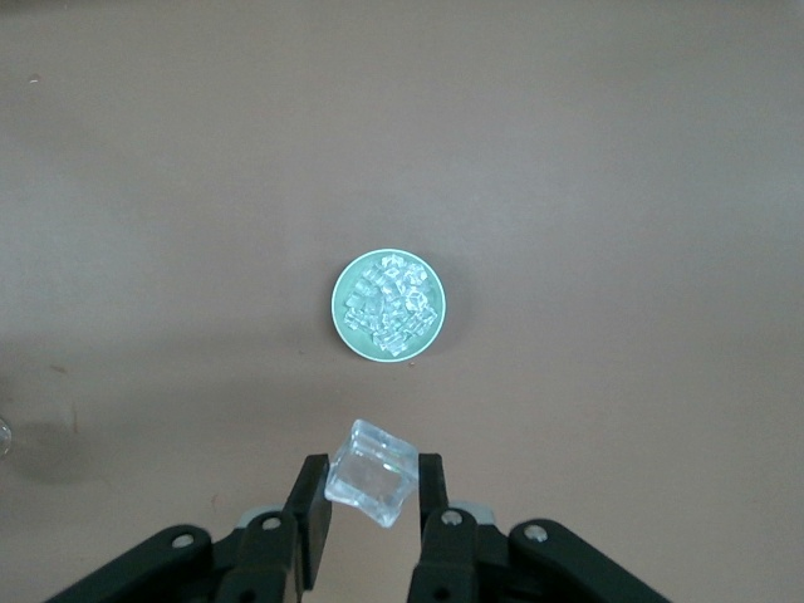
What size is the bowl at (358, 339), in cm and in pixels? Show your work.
Physical span: about 13.7 cm
Edge pixels: (388, 249), (388, 362)
Apparent span = 362 - 249 = 113 px
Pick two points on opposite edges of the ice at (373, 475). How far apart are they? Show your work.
Physical span: about 2.7 cm
Edge pixels: (357, 508), (394, 436)
Apparent span = sqrt((394 - 357)^2 + (508 - 436)^2) = 81 px
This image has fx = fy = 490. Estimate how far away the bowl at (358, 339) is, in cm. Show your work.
Depth = focal length * physical span / apparent span = 490 * 13.7 / 113 = 59.4 cm
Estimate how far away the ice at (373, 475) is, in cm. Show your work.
Depth = focal length * physical span / apparent span = 490 * 2.7 / 81 = 16.3 cm
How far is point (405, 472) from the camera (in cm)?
17.2
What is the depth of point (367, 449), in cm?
17.1
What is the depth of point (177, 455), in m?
0.631
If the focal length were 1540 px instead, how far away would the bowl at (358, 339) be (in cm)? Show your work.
Depth = focal length * physical span / apparent span = 1540 * 13.7 / 113 = 186.7 cm
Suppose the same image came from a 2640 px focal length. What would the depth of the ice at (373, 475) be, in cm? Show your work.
Depth = focal length * physical span / apparent span = 2640 * 2.7 / 81 = 88.0 cm
